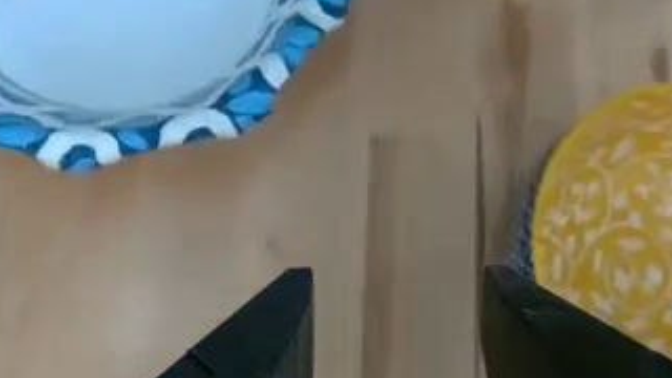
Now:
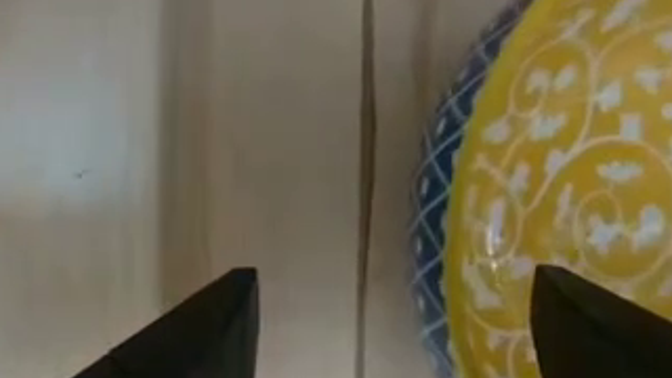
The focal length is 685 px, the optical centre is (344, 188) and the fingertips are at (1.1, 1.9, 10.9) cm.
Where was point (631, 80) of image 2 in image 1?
[632, 191]
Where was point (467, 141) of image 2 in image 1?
[536, 219]
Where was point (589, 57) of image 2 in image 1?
[606, 176]
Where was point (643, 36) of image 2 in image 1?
[637, 165]
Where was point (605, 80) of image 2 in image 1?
[617, 190]
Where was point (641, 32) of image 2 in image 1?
[635, 162]
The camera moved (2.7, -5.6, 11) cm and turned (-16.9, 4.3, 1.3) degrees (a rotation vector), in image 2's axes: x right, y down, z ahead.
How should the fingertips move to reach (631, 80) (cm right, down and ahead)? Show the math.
Match in image 1: (632, 191)
Lens distortion: small
Corrected for the turn = (632, 191) rotated by (16.9, -4.3, -1.3) degrees = (582, -20)
Parallax in y = -20 - 80 = -100 px
Pixels from centre = -20 - 188 = -208 px
Depth = (focal length * move down - pixels from centre * move ahead) / parallax = (685 * (-5.6) - (-208) * 11) / (-100) = (-3836 - (-2288)) / (-100) = -1548 / (-100) = 15.5 cm
Right of the camera = (x - centre x) * depth / focal length = (631 - 344) * 15.5 / 685 = 6.5 cm
Down from the camera = (y - centre y) * depth / focal length = (80 - 188) * 15.5 / 685 = -2.4 cm
Offset = (right, down, depth) - fingertips = (6.5, -2.4, 15.5) - (1.1, 1.9, 10.9) = (5.4, -4.3, 4.6) cm
Between the fingers? no
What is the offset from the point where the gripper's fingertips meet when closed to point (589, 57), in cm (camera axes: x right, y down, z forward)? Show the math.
Match in image 1: (606, 176)
Lens distortion: small
Corrected for the turn = (606, 176) rotated by (16.9, -4.3, -1.3) degrees = (557, -36)
Parallax in y = -36 - 57 = -93 px
Pixels from centre = -36 - 188 = -224 px
Depth = (focal length * move down - pixels from centre * move ahead) / parallax = (685 * (-5.6) - (-224) * 11) / (-93) = (-3836 - (-2464)) / (-93) = -1372 / (-93) = 14.8 cm
Right of the camera = (x - centre x) * depth / focal length = (589 - 344) * 14.8 / 685 = 5.3 cm
Down from the camera = (y - centre y) * depth / focal length = (57 - 188) * 14.8 / 685 = -2.8 cm
Offset = (right, down, depth) - fingertips = (5.3, -2.8, 14.8) - (1.1, 1.9, 10.9) = (4.2, -4.7, 3.9) cm
Between the fingers? no
